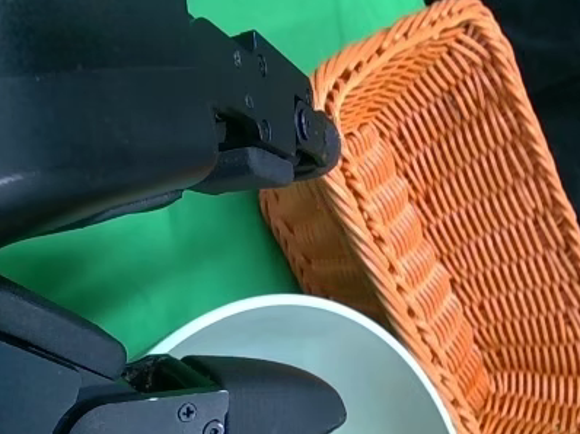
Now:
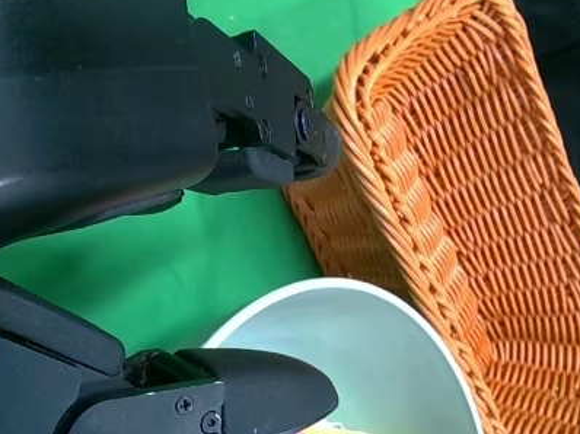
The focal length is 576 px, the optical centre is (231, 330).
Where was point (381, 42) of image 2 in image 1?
[353, 59]
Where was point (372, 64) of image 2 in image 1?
[343, 80]
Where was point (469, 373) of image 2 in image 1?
[453, 401]
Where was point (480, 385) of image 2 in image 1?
[465, 414]
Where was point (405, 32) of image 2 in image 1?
[381, 50]
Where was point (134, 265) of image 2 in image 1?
[101, 285]
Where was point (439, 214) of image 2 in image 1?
[430, 241]
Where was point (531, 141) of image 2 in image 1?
[522, 166]
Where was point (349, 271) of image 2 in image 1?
[329, 294]
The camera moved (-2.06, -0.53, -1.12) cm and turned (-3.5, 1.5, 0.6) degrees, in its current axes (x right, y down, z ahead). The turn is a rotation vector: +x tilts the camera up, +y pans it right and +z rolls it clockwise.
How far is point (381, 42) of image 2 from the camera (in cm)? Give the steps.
Match in image 1: (353, 59)
Lens distortion: small
Without the rotation = (353, 59) rotated by (3.5, -1.5, -0.6) degrees = (338, 15)
Disparity in x = 338 - 381 = -43 px
Pixels from centre = 338 - 231 = 107 px
Depth = (focal length * move right - pixels from centre * move ahead) / disparity = (576 * (-2.06) - 107 * (-1.12)) / (-43) = (-1186.56 - (-119.84)) / (-43) = -1066.72 / (-43) = 24.8 cm
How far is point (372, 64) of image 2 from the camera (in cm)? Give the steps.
Match in image 1: (343, 80)
Lens distortion: small
Without the rotation = (343, 80) rotated by (3.5, -1.5, -0.6) degrees = (328, 37)
Disparity in x = 328 - 372 = -44 px
Pixels from centre = 328 - 231 = 97 px
Depth = (focal length * move right - pixels from centre * move ahead) / disparity = (576 * (-2.06) - 97 * (-1.12)) / (-44) = (-1186.56 - (-108.64)) / (-44) = -1077.92 / (-44) = 24.5 cm
